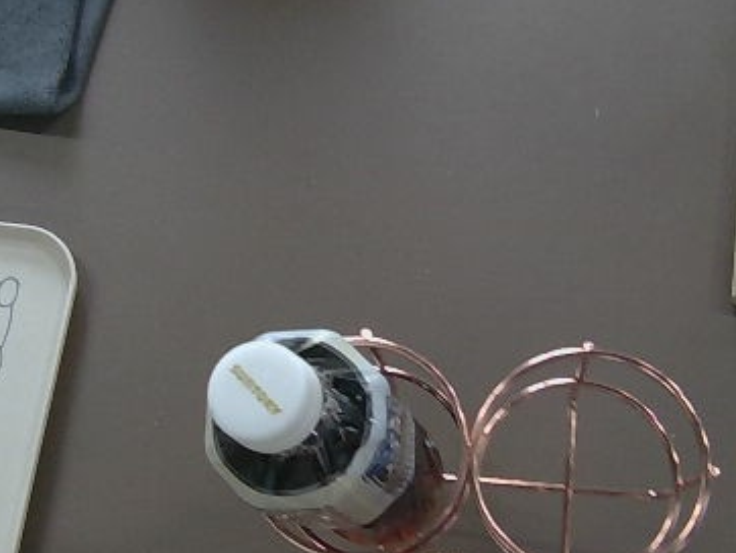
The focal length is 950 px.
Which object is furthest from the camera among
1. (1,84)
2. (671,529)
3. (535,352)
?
(1,84)

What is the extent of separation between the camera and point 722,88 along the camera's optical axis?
59.7cm

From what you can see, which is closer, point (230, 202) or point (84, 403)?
point (84, 403)

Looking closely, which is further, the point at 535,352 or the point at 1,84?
the point at 1,84

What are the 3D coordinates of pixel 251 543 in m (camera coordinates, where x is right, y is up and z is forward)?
(-0.063, -0.144, 0.500)

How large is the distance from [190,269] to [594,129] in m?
0.259

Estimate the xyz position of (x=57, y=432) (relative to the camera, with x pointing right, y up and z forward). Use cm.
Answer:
(-17.2, -8.6, 51.8)

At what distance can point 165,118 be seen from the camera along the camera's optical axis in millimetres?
585

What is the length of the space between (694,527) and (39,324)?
37.9 cm

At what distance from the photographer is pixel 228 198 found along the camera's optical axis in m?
0.568

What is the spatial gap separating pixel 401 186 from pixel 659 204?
0.154m

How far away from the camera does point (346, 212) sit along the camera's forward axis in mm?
566

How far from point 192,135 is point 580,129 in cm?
23.7

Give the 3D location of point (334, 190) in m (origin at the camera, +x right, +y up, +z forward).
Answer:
(-0.020, 0.052, 0.571)

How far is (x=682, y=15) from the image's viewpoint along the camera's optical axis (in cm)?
61.4

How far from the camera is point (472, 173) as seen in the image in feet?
1.889

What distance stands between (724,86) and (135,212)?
1.210 feet

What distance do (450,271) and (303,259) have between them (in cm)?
8.6

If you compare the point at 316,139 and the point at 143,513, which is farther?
the point at 316,139

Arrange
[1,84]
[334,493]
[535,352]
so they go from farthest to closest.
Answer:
1. [1,84]
2. [535,352]
3. [334,493]

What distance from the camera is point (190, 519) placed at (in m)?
0.504

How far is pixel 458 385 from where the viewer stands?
0.531 m

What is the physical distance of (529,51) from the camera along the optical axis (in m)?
0.605
